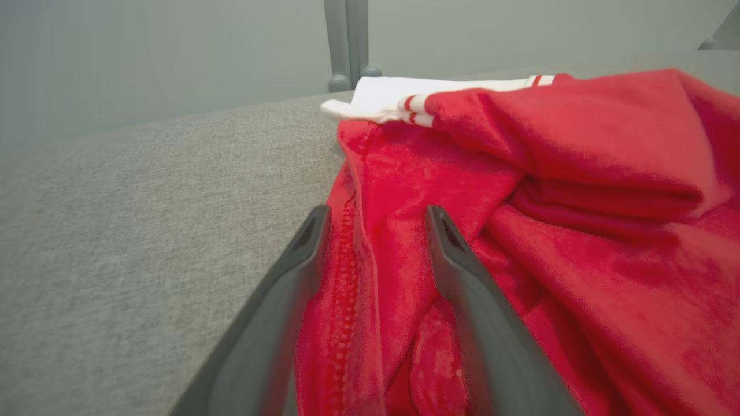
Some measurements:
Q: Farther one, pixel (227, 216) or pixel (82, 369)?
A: pixel (227, 216)
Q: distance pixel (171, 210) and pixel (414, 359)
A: 0.12 m
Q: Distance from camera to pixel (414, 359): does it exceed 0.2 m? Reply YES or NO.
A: NO
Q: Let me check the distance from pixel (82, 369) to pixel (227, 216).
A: 0.07 m
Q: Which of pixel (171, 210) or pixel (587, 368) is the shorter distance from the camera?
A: pixel (587, 368)
